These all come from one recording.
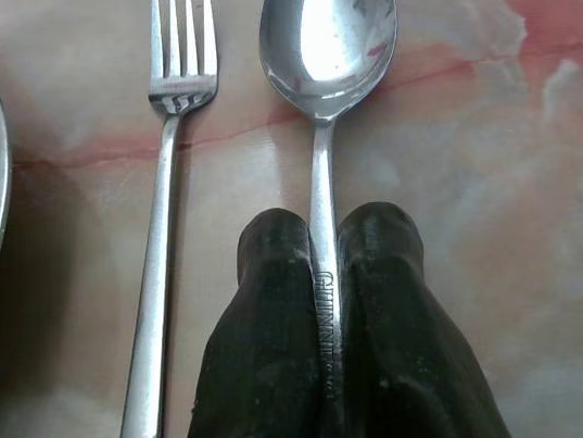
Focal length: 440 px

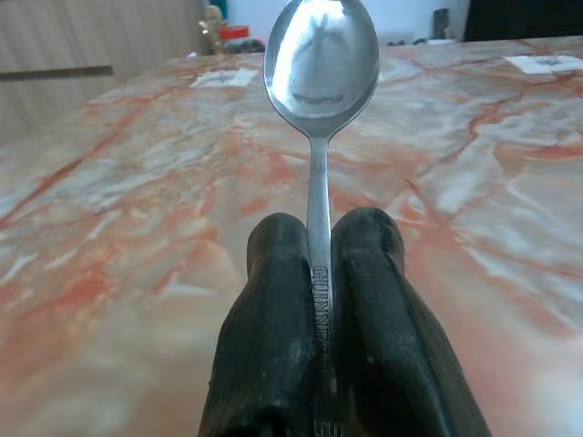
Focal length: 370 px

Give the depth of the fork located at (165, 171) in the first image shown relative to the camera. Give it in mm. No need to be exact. around 126 mm
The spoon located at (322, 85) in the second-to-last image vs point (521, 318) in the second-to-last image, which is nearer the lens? point (521, 318) in the second-to-last image
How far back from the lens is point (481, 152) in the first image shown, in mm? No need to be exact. around 131 mm
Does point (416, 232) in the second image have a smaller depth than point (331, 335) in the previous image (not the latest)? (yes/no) no
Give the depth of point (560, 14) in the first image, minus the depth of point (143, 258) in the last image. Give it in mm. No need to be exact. -82 mm
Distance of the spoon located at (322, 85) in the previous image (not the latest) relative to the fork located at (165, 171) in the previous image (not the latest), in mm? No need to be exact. around 52 mm
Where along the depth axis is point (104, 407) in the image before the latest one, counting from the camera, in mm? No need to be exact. around 96 mm
